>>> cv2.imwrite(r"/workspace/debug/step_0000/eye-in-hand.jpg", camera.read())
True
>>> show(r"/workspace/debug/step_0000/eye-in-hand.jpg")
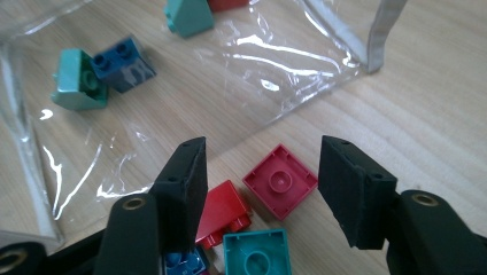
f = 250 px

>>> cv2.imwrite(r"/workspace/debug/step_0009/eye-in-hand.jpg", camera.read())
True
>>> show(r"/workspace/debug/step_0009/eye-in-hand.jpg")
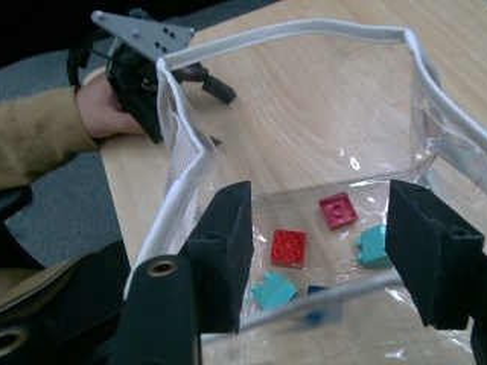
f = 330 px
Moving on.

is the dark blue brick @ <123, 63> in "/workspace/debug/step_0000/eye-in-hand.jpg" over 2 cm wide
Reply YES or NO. YES
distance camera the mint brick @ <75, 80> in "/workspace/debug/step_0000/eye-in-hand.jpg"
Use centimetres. 16 cm
